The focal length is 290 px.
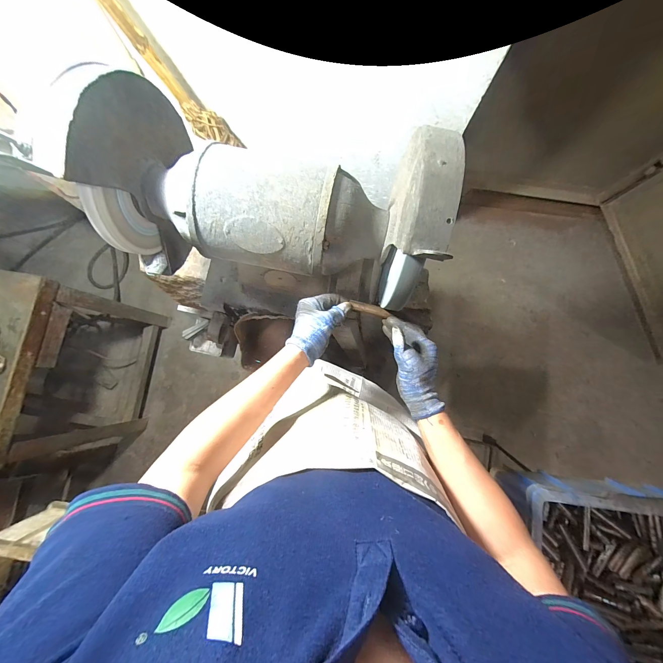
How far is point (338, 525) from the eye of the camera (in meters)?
0.22

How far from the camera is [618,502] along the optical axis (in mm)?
445

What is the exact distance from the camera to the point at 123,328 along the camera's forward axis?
4.888 feet

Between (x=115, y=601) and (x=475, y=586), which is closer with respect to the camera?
(x=115, y=601)

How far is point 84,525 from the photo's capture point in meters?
0.21

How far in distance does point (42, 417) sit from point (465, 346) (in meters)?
1.95

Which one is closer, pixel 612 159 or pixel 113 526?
pixel 113 526

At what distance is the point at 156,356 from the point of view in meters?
1.40

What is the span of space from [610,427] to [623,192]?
107.0cm

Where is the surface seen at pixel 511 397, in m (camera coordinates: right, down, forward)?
(0.837, 0.311, 1.335)

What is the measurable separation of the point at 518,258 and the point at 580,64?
0.71 meters

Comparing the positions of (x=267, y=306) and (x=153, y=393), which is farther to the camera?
(x=153, y=393)

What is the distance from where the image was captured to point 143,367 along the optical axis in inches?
50.29

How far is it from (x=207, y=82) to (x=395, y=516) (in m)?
1.31

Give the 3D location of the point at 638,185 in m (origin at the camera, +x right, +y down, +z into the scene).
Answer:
(1.324, -0.628, 1.237)

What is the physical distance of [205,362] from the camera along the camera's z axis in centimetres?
142.0

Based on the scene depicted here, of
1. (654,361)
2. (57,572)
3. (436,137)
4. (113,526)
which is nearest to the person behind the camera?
(57,572)

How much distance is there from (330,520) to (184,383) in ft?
4.55

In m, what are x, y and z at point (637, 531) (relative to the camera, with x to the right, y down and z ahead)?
(0.604, 0.395, 0.564)

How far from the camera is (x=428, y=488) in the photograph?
0.971ft

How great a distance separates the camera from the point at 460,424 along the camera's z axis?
1.31 m

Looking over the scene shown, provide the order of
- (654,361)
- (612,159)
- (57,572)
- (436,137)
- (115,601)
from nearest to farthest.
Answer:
(115,601) → (57,572) → (436,137) → (612,159) → (654,361)

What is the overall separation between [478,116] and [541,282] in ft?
2.63
